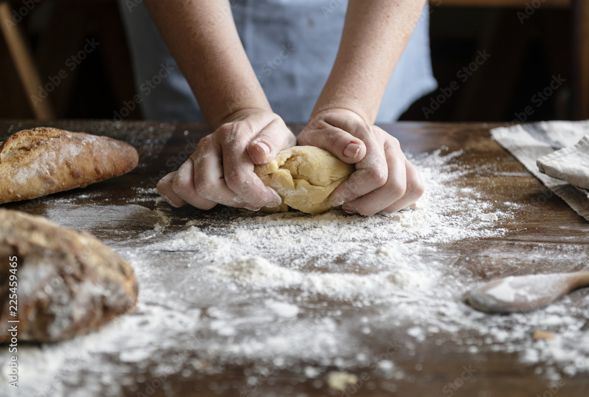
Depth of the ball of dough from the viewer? about 73 cm
